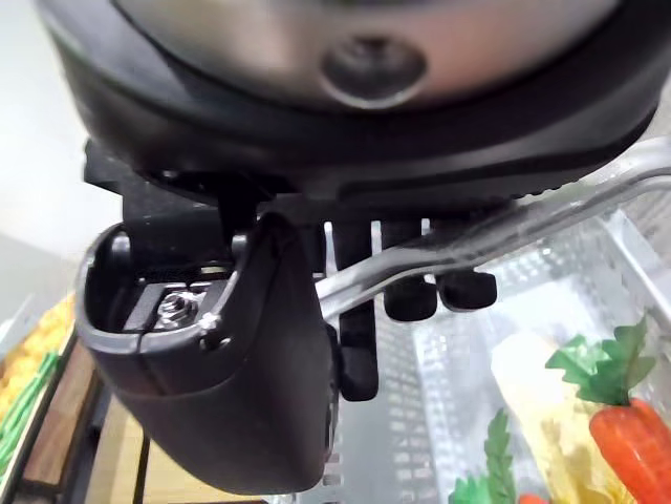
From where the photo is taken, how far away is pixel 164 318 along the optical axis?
0.051 meters

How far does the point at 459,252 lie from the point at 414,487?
0.265 meters

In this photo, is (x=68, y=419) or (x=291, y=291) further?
(x=68, y=419)

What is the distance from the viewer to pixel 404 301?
12.9 cm

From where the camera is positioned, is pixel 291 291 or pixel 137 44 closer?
pixel 137 44

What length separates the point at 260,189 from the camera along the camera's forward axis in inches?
2.55

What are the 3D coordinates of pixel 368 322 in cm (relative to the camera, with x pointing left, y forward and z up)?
(-1.1, 12.8, -2.7)

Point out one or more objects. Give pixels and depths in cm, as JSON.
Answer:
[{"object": "handle", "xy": [502, 225], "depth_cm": 10.4}]

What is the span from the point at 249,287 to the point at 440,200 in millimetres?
42

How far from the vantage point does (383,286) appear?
0.391 feet

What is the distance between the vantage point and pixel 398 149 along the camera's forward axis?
5.0cm

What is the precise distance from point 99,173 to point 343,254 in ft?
0.258

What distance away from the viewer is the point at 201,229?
5.6 cm

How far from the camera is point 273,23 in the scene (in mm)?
38

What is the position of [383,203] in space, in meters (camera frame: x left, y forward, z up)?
(-0.009, 0.067, 0.011)

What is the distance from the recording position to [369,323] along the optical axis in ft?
0.422

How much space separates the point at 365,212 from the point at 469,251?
4.4cm

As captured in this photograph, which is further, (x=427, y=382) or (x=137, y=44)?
(x=427, y=382)
